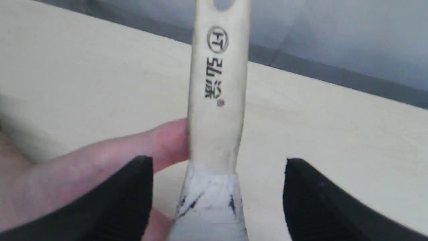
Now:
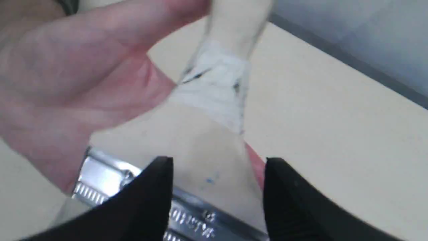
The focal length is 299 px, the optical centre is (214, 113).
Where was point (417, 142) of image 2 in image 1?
[410, 153]
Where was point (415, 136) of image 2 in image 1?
[406, 144]
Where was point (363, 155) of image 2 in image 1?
hidden
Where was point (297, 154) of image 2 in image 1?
[245, 217]
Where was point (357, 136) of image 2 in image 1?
[324, 167]
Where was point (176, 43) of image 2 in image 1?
[54, 103]
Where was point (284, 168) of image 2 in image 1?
on the gripper
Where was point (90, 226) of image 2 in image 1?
on the gripper
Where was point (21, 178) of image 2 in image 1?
out of view
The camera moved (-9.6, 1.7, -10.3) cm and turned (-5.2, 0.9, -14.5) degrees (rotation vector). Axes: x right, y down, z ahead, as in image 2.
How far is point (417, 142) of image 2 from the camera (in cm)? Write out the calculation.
In image 1: (410, 153)
Lens distortion: small
Corrected for the turn = (410, 153) rotated by (5.2, -0.9, 14.5) degrees = (388, 172)
Disparity in y = 172 - 142 = 30 px
Pixels from centre = 172 - 113 = 59 px
Depth = (focal length * move down - pixels from centre * move ahead) / disparity = (299 * 1.7 - 59 * (-10.3)) / 30 = (508.3 - (-607.7)) / 30 = 1116 / 30 = 37.2 cm
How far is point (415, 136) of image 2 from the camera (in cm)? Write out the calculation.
In image 1: (406, 144)
Lens distortion: small
Corrected for the turn = (406, 144) rotated by (5.2, -0.9, 14.5) degrees = (387, 162)
Disparity in x = 387 - 415 = -28 px
Pixels from centre = 387 - 214 = 173 px
Depth = (focal length * move right - pixels from centre * move ahead) / disparity = (299 * (-9.6) - 173 * (-10.3)) / (-28) = (-2870.4 - (-1781.9)) / (-28) = -1088.5 / (-28) = 38.9 cm
